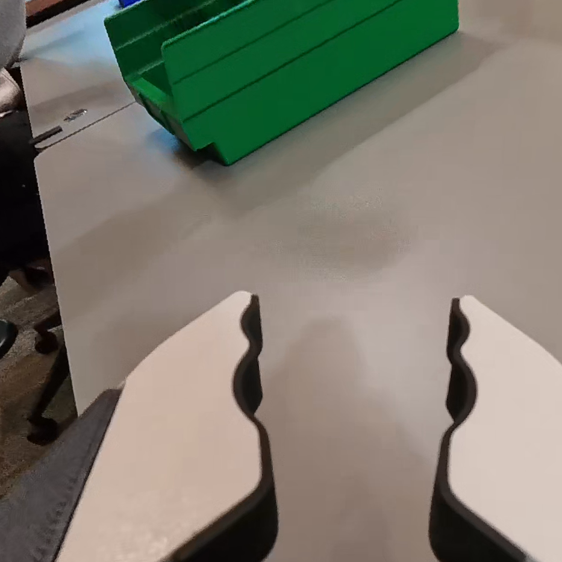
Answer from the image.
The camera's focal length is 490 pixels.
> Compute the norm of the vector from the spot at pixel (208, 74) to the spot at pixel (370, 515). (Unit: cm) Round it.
33 centimeters
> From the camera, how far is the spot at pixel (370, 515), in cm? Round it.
17 centimeters
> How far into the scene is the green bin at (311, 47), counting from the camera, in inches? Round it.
16 inches
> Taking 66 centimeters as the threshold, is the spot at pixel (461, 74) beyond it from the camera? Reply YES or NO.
NO
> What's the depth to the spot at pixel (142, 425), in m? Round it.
0.09 meters
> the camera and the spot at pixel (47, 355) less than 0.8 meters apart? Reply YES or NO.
NO
